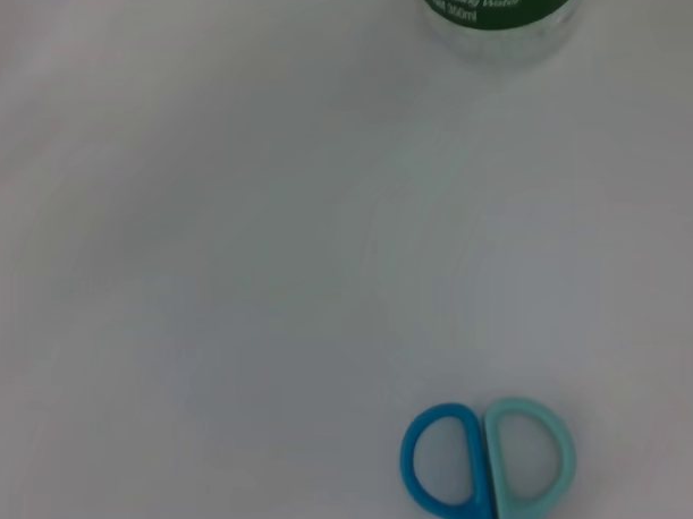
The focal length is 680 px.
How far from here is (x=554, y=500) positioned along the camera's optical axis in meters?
0.210

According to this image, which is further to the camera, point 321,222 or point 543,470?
point 321,222

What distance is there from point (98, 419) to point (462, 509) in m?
0.131

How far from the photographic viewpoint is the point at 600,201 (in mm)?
234

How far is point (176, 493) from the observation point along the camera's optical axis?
0.234 meters

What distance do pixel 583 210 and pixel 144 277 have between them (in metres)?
0.161

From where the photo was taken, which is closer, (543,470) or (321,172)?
(543,470)

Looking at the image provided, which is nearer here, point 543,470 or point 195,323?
point 543,470

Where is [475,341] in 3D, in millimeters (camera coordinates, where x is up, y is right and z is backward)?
(-27, 43, -229)

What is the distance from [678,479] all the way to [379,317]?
0.103 m

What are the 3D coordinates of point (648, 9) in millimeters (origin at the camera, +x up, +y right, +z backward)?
(91, 109, -251)

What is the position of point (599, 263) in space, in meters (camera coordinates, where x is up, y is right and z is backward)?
(-0.001, 0.084, -0.228)

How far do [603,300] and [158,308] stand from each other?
15.7cm

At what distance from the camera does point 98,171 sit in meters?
0.279

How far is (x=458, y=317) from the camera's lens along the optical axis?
0.232 meters

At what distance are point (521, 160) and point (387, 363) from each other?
0.282 ft

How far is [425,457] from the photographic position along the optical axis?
222mm

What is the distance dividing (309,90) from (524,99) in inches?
3.23

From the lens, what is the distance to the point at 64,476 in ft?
0.801

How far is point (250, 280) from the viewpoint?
25.1 cm

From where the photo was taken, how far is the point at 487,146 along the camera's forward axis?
0.248 m
